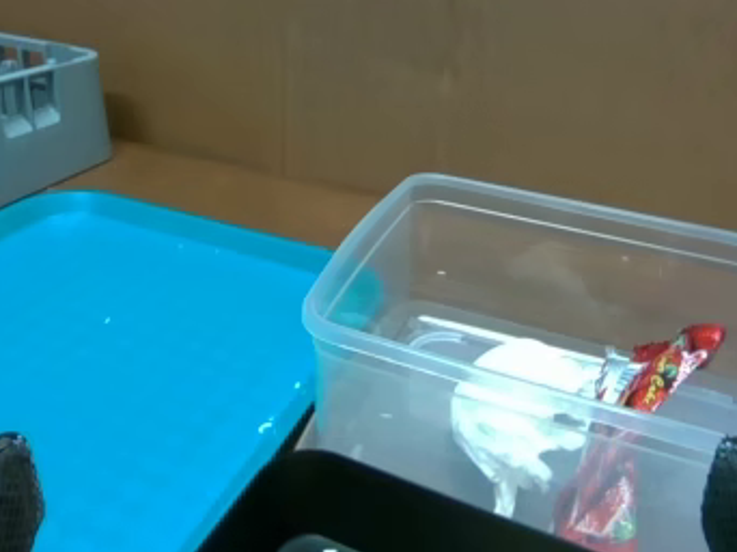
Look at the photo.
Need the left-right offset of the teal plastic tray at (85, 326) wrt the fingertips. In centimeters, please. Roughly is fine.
18 cm left

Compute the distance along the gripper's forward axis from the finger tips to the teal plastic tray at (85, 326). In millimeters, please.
approximately 293 mm

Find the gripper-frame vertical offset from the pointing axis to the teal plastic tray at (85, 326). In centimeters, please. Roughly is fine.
17 cm down

